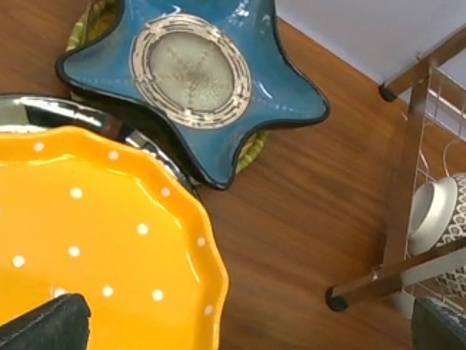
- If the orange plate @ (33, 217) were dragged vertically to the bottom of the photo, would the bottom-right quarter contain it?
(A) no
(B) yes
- A
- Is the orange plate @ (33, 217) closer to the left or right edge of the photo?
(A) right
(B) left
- B
